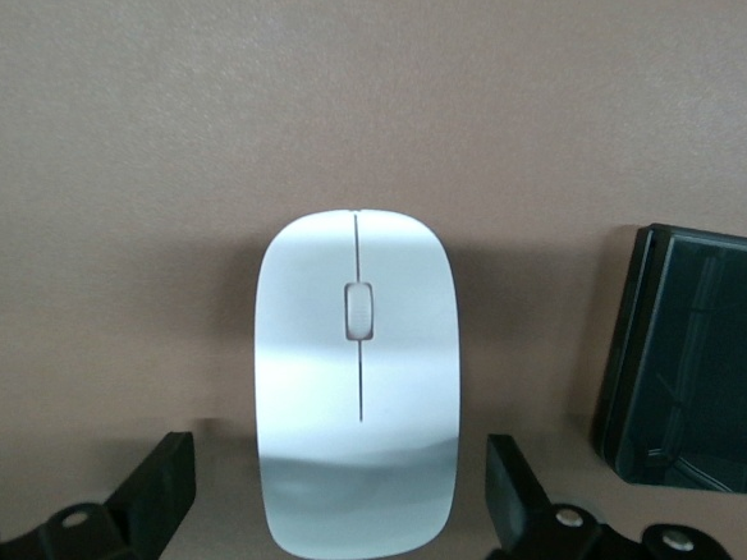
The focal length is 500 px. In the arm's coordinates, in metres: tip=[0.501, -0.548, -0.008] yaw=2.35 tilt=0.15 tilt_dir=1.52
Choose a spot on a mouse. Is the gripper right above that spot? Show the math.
Mouse: pixel (357, 388)
Spot straight below the gripper: (341, 446)
Error right in the image: about 0.004 m
Error up in the image: about 0.030 m
Image right, in the arm's axes = (cos(yaw), sin(yaw)) = (cos(2.35), sin(2.35)) = (-0.703, 0.711)
Image up, in the arm's axes = (-sin(yaw), cos(yaw)) = (-0.711, -0.703)
Move = error right * image right + error up * image up = 0.004 * (-0.703, 0.711) + 0.030 * (-0.711, -0.703) = (-0.024, -0.018) m
Goal = tip + move = (0.501, -0.548) + (-0.024, -0.018) = (0.477, -0.566) m
Distance to move = sqrt((-0.024)^2 + (-0.018)^2) = 0.030 m
Lined up (within 0.02 m)? 0.030 >= 0.02, so no
